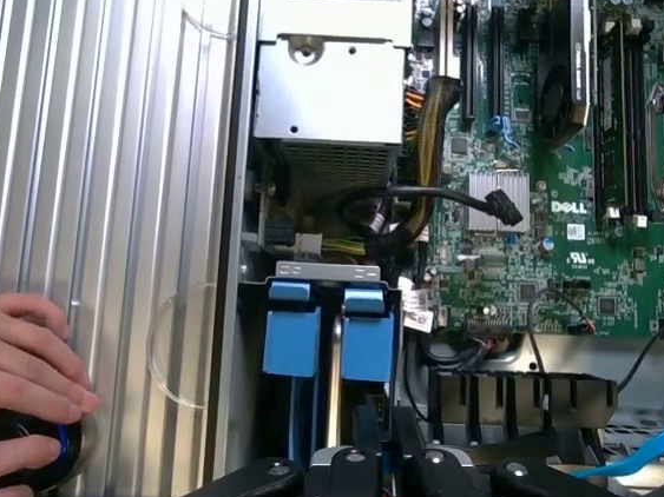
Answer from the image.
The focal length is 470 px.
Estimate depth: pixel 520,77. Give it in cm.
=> 34.5
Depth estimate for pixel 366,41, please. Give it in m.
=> 0.197
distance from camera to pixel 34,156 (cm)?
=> 37.4
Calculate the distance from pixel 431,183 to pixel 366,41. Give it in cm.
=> 9.1
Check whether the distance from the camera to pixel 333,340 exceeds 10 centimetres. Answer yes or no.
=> Yes.
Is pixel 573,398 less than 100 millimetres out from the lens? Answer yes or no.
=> No.
